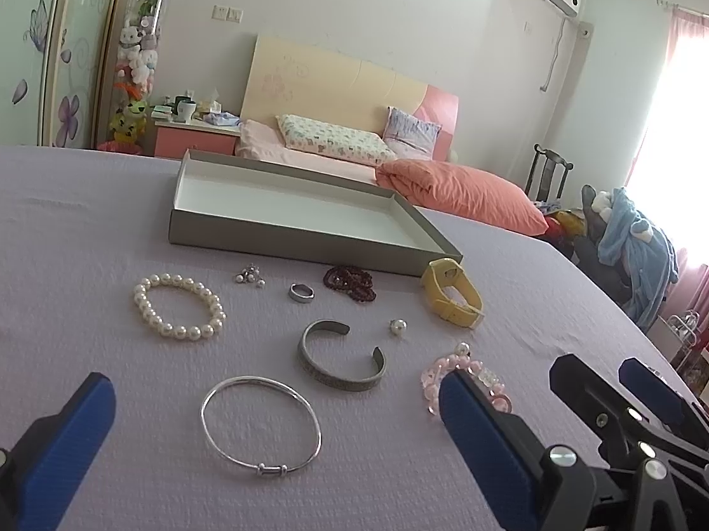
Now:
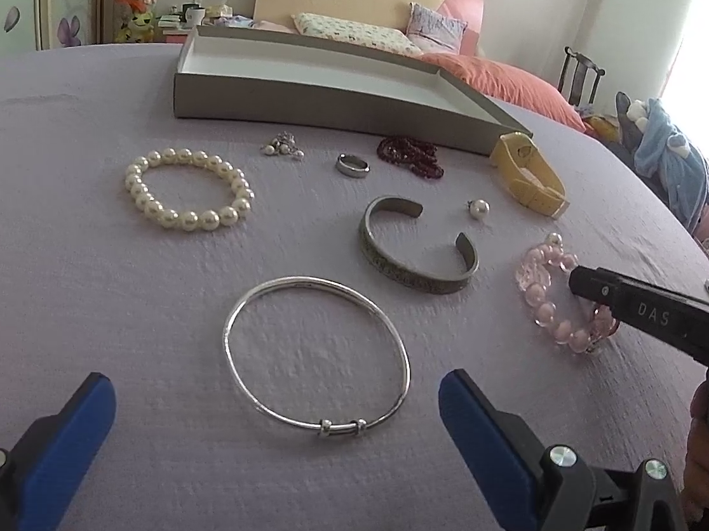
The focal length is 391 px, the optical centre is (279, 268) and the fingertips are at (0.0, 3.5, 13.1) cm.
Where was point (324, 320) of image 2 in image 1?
[266, 407]
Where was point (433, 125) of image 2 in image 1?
[374, 255]
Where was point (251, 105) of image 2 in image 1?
[228, 240]
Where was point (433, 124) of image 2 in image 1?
[374, 255]
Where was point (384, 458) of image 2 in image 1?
[298, 491]
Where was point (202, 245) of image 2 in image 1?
[188, 351]
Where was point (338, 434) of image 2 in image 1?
[269, 473]
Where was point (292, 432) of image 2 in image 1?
[240, 471]
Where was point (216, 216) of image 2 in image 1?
[198, 330]
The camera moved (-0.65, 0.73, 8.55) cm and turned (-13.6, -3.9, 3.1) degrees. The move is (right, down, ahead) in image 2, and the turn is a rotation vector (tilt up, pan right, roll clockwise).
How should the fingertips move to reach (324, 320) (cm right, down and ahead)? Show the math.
Same point in image 1: (266, 407)
Lens distortion: small
With the camera's turn undone = (266, 407) rotated by (13.6, 3.9, -3.1) degrees = (297, 309)
Parallax in x = 297 - 324 = -27 px
Pixels from centre = 297 - 279 = 18 px
Depth = (focal length * move right - pixels from centre * move ahead) / parallax = (391 * (-0.65) - 18 * 8.55) / (-27) = (-254.15 - 153.9) / (-27) = -408.05 / (-27) = 15.1 cm
Right of the camera = (x - centre x) * depth / focal length = (324 - 279) * 15.1 / 391 = 1.7 cm
Down from the camera = (y - centre y) * depth / focal length = (320 - 268) * 15.1 / 391 = 2.0 cm
Offset = (right, down, depth) - fingertips = (1.7, 2.0, 15.1) - (0.0, 3.5, 13.1) = (1.7, -1.5, 2.0) cm
Between the fingers? no
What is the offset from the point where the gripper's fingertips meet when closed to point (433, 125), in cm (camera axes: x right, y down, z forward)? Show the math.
Same point in image 1: (374, 255)
Lens distortion: too large to triangulate
Depth by eye ≈ 28.9 cm
Right of the camera ≈ 12.7 cm
Down from the camera ≈ -11.7 cm
Offset = (right, down, depth) - fingertips = (12.7, -11.7, 28.9) - (0.0, 3.5, 13.1) = (12.7, -15.2, 15.8) cm
Between the fingers? no
